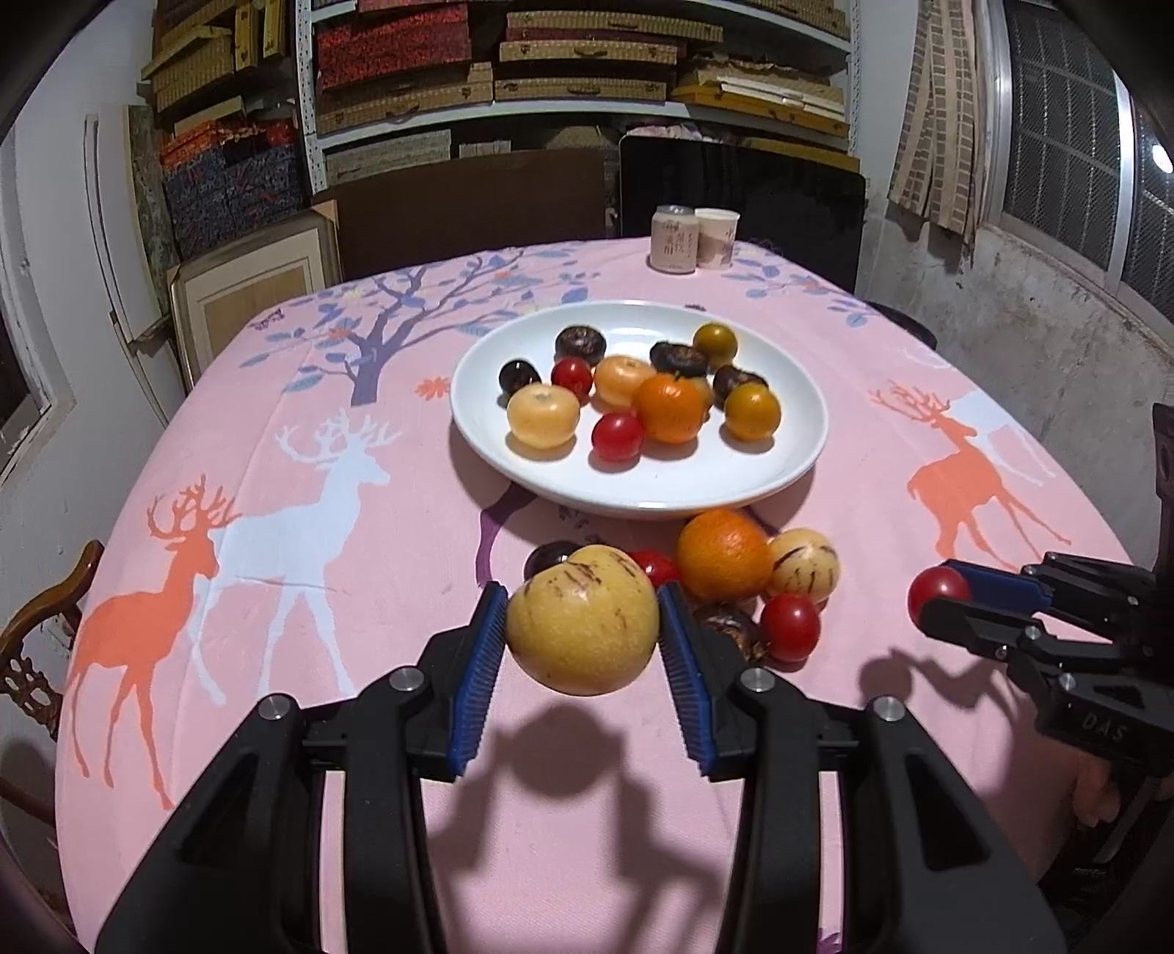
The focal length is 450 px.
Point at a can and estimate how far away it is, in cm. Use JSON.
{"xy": [672, 237], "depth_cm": 52.6}
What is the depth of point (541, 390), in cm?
26.8
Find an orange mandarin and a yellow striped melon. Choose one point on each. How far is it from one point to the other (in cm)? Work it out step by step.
Orange mandarin: at (670, 408), depth ~ 25.8 cm
Yellow striped melon: at (584, 621), depth ~ 10.0 cm
Difference across the image ~ 9.1 cm
Depth difference = 25.8 - 10.0 = 15.8 cm
Total distance = sqrt(difference across the image**2 + depth difference**2) = sqrt(9.1**2 + 15.8**2) = 18.2 cm
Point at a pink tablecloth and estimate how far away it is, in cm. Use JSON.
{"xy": [309, 588], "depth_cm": 20.9}
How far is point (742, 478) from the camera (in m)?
0.262
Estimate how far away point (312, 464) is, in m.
0.280
